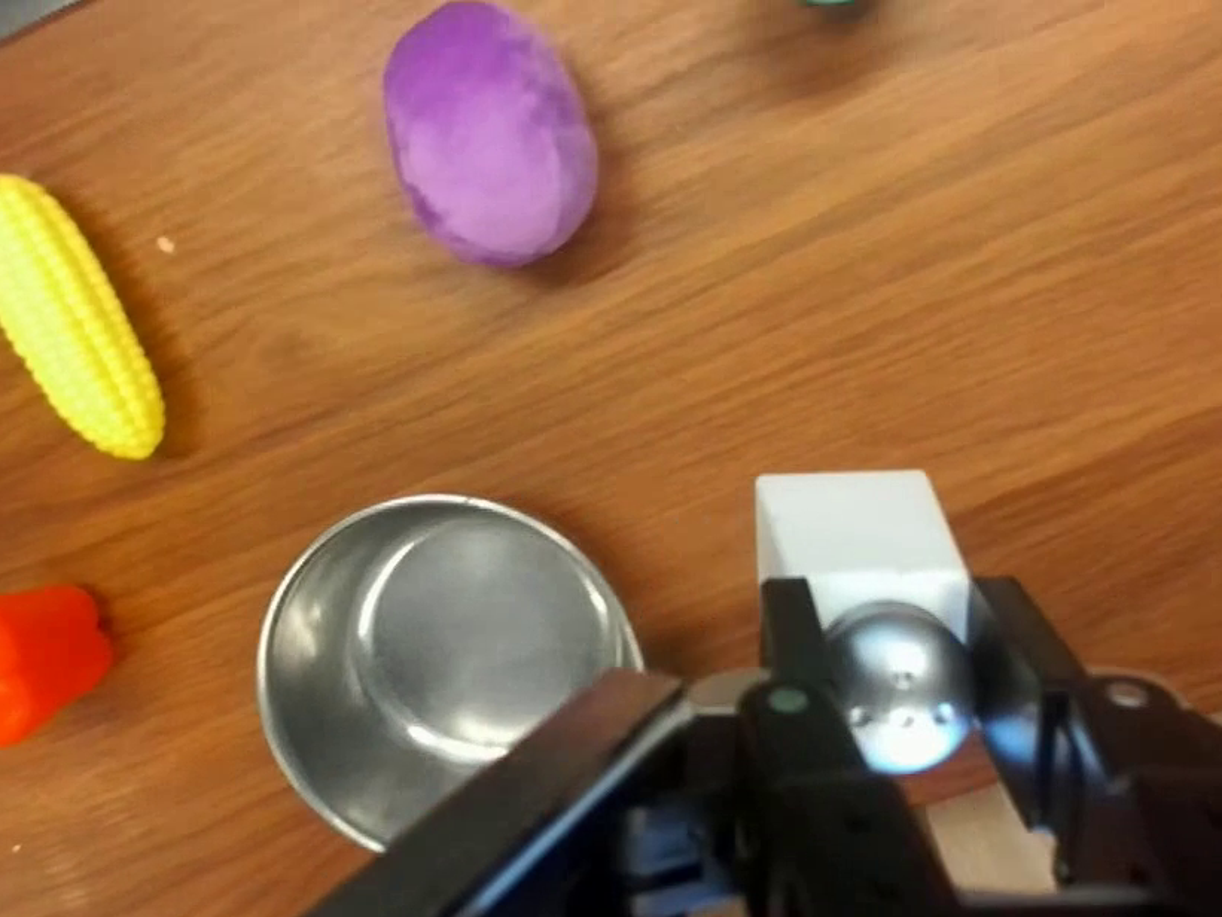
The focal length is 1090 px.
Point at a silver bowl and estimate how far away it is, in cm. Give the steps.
Location: (444, 622)
Edges: (271, 747), (568, 540)
Apparent span = sqrt((568 - 271)^2 + (747 - 540)^2) = 362 px
Physical span: about 11.6 cm
Depth = focal length * physical span / apparent span = 1090 * 11.6 / 362 = 34.9 cm
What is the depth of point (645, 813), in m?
0.109
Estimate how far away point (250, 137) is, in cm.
35.1
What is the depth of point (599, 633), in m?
0.378
